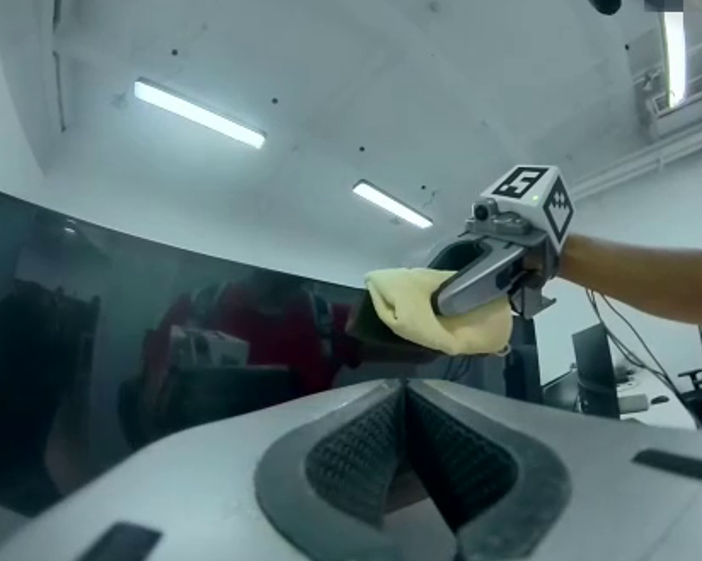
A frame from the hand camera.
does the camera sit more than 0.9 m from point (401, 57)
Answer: yep
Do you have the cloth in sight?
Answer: yep
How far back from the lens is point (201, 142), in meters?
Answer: 2.61 m
